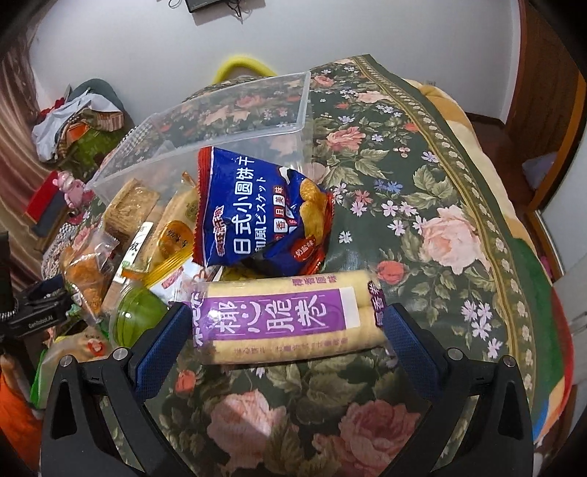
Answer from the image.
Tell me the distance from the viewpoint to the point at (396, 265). 13.6cm
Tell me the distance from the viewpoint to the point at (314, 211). 14.0cm
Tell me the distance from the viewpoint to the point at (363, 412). 8.5cm
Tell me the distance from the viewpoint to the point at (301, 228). 13.4cm
